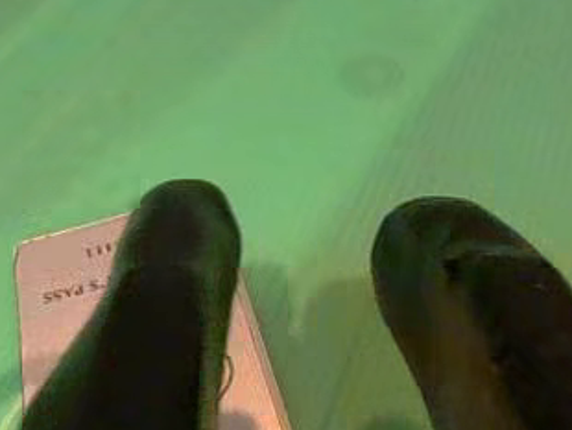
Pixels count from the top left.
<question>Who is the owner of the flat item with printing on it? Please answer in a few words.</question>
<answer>The photo cannot show that.</answer>
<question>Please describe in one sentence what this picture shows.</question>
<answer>Two dark, rounded gripper fingers extend over a green surface, with a pale, flat, rectangular item bearing printed text partly beneath the left finger.</answer>
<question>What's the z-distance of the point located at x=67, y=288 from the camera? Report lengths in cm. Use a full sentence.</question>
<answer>The depth at the point located at x=67, y=288 is 16.3 cm.</answer>
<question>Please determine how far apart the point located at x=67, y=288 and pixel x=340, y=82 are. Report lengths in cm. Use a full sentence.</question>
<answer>The segment joining the point located at x=67, y=288 and pixel x=340, y=82 has a length of 8.7 cm.</answer>
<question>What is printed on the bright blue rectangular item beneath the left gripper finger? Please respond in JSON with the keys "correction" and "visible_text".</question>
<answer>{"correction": "The rectangular item is pale pinkish, not bright blue.", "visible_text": "Upside-down lettering that appears to include 'S PASS'; the rest is hidden or unclear."}</answer>
